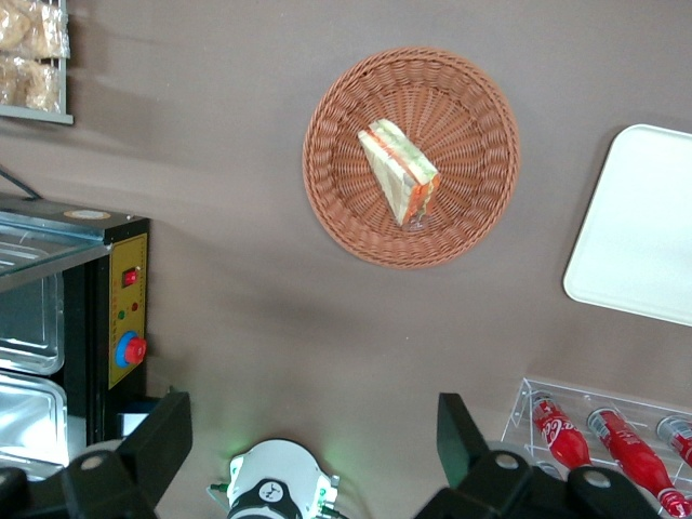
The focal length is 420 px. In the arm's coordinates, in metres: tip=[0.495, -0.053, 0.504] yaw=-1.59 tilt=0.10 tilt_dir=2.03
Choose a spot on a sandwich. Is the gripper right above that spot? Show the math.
Sandwich: pixel (399, 171)
Spot straight below the gripper: (368, 232)
Gap right in the picture ≈ 0.042 m
Gap up in the picture ≈ 0.088 m
Picture right, in the arm's axes = (cos(yaw), sin(yaw)) = (cos(-1.59), sin(-1.59)) = (-0.019, -1.000)
Picture up, in the arm's axes = (-sin(yaw), cos(yaw)) = (1.000, -0.019)
Move = gap right × picture right + gap up × picture up = 0.042 × (-0.019, -1.000) + 0.088 × (1.000, -0.019) = (0.087, -0.044) m
Goal = tip + move = (0.495, -0.053) + (0.087, -0.044) = (0.582, -0.097) m
Length of the move = √(0.087² + (-0.044)²) = 0.097 m
Lined up (within 0.02 m)? 0.097 ≥ 0.02, so no
